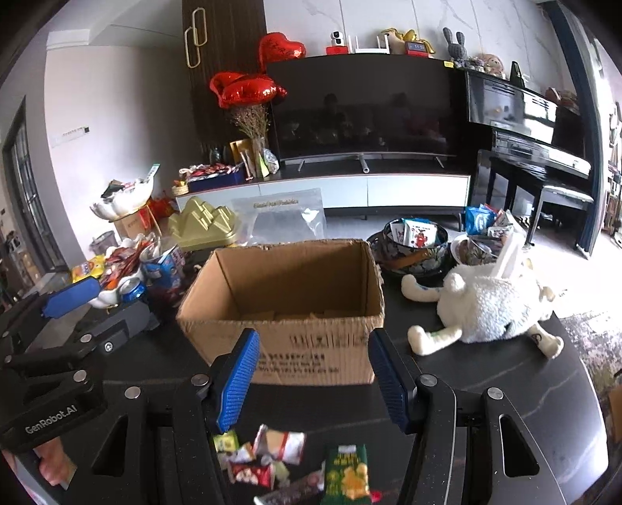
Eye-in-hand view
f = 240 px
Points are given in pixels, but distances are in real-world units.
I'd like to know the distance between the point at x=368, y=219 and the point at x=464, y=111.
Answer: 102.4 cm.
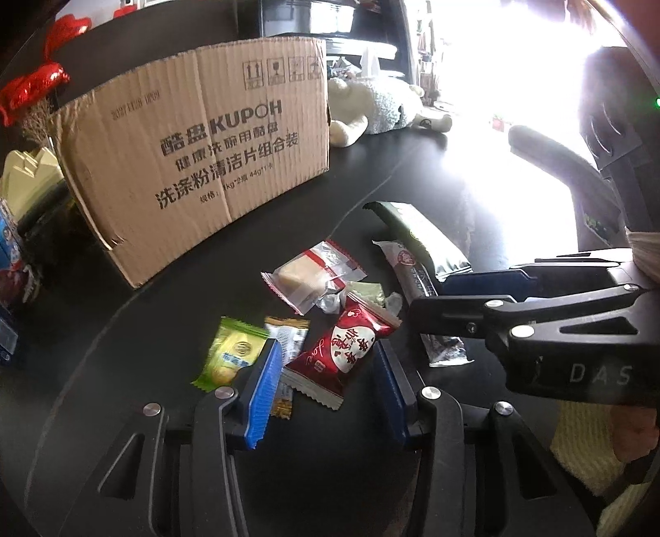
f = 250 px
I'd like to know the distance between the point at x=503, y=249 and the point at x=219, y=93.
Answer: 27.0 cm.
